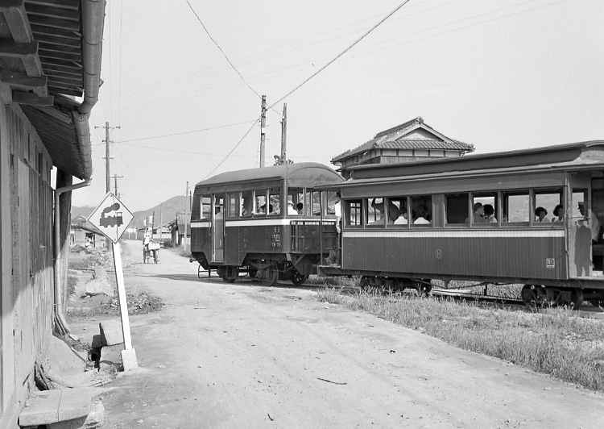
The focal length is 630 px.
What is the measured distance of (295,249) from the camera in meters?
17.9

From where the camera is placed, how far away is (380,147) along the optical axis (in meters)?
32.2

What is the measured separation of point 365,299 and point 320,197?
592cm

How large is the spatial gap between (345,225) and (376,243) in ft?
4.03

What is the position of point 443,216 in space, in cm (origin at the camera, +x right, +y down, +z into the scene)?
(316, 4, 1413)

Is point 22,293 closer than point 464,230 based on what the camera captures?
Yes

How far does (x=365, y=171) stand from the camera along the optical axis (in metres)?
16.2

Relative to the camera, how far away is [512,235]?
1299 cm

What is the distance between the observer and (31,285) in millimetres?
7332

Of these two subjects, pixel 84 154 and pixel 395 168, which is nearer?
pixel 84 154

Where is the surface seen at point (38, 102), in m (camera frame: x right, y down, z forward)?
(-2.36, -1.01, 5.67)

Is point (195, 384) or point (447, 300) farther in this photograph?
point (447, 300)

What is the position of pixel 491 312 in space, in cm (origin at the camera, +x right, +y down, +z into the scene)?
(358, 185, 1193)

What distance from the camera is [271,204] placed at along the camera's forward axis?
18.6m

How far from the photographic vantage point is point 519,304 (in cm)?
1381

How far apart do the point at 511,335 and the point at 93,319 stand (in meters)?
8.45

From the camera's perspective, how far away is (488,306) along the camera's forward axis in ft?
43.9

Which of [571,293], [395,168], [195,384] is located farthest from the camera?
[395,168]

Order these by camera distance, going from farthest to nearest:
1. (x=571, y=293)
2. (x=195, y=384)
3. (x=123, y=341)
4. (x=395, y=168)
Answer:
(x=395, y=168)
(x=571, y=293)
(x=123, y=341)
(x=195, y=384)

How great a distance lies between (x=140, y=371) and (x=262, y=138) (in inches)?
829

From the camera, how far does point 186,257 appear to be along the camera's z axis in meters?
46.3

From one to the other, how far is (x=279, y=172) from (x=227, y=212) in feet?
9.48

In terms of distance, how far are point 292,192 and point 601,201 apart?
8.48 m
